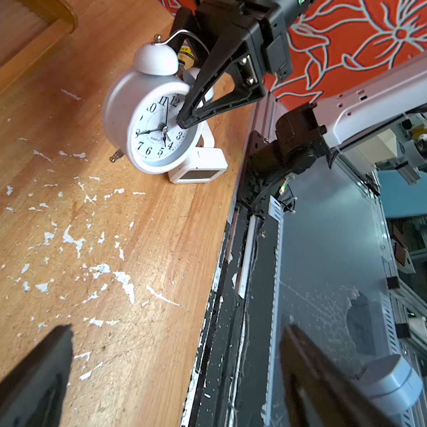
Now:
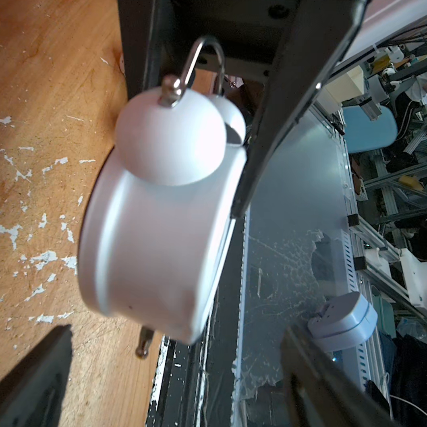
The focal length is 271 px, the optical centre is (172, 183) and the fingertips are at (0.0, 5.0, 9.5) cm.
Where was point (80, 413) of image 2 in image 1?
[117, 418]
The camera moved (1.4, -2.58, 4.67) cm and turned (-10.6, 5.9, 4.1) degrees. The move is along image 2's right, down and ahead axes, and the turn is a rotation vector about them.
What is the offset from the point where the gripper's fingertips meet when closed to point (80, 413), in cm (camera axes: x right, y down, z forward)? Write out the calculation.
Match in image 1: (117, 418)
Lens distortion: small
With the camera's turn undone = (117, 418) rotated by (10.6, -5.9, -4.1) degrees = (110, 349)
Disparity in y = 349 - 413 = -64 px
Pixels from centre = 349 - 183 = 166 px
Depth = (focal length * move down - pixels from centre * move ahead) / disparity = (271 * (-2.58) - 166 * 4.67) / (-64) = (-699.18 - 775.22) / (-64) = -1474.4 / (-64) = 23.0 cm
Right of the camera ≈ -7.9 cm
Down from the camera ≈ 18.3 cm
Offset = (right, down, depth) - fingertips = (-7.9, 18.3, 23.0) - (0.0, 5.0, 9.5) = (-7.9, 13.3, 13.5) cm
Between the fingers? no
